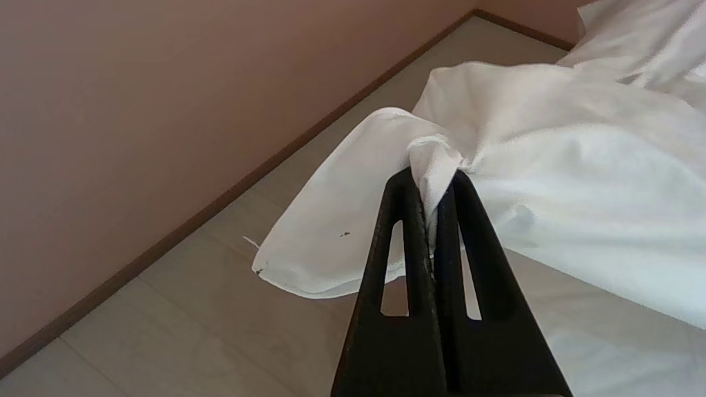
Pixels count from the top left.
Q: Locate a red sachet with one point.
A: red sachet not found
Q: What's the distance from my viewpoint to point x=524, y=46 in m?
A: 2.156 m
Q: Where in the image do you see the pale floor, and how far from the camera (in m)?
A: x=150, y=360, 0.992 m
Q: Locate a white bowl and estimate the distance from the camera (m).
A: white bowl not found
